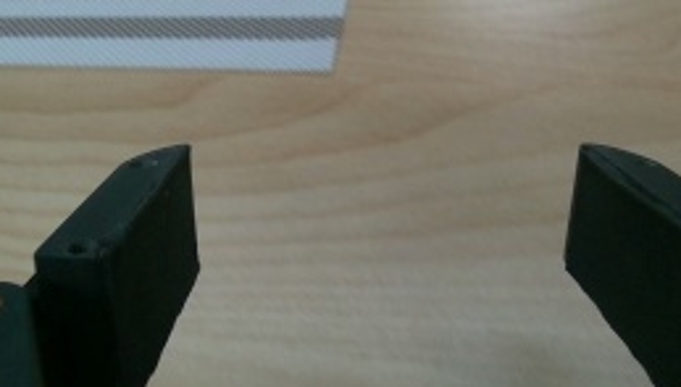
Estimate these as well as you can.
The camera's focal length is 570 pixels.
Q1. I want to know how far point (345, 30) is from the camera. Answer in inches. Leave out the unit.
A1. 7.7

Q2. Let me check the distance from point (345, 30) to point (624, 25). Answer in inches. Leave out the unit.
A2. 3.6

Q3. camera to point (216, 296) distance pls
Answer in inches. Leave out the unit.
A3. 6.1

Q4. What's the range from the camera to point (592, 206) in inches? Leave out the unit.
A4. 3.6

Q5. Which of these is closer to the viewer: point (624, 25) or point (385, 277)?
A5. point (385, 277)

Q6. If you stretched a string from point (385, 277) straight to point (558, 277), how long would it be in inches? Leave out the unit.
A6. 1.7

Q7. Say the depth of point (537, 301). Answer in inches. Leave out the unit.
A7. 5.5

